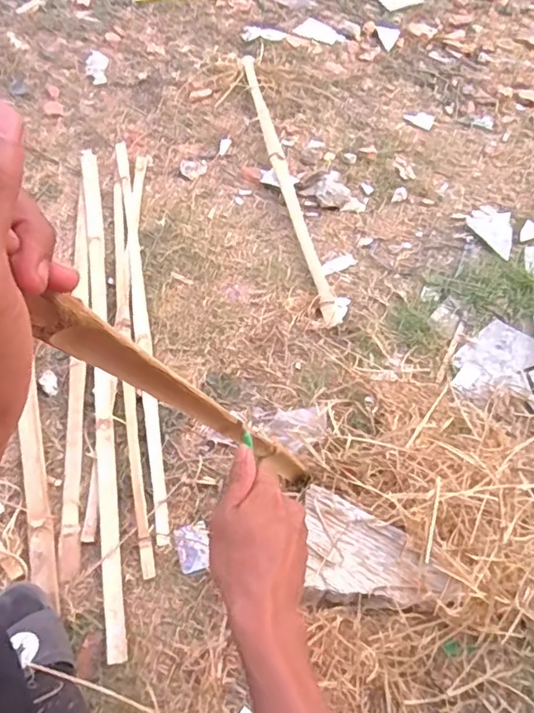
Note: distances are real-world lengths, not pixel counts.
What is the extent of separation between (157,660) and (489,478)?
18.27 inches

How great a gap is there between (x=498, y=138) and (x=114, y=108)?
2.826ft

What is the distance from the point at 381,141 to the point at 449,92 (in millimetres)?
245

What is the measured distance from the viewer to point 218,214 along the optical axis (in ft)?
3.587

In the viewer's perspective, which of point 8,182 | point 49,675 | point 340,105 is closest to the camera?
point 8,182

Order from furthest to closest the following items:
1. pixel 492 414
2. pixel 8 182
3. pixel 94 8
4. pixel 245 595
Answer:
pixel 94 8 > pixel 492 414 > pixel 245 595 > pixel 8 182

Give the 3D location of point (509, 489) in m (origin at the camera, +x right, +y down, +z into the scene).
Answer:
(0.302, 0.165, 0.696)

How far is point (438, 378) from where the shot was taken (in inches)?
34.78

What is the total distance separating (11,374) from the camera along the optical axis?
0.600ft

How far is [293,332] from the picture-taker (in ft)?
3.083

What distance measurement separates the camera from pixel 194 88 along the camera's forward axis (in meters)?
1.295

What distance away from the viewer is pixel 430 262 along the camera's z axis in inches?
40.37

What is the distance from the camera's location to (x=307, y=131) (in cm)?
123.4

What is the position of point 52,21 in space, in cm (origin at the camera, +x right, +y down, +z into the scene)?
(-54.1, -84.5, 140.8)

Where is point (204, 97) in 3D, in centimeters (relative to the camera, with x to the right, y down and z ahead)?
(-14.3, -59.3, 127.8)

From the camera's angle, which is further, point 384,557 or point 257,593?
point 384,557

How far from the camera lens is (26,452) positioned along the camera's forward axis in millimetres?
814

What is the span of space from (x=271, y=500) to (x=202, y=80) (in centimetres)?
117.4

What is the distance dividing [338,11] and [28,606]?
1.516m

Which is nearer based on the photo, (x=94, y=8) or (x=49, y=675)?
(x=49, y=675)

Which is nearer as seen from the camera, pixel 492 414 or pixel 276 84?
pixel 492 414

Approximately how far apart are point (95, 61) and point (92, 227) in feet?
1.833

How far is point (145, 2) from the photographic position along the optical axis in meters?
1.480
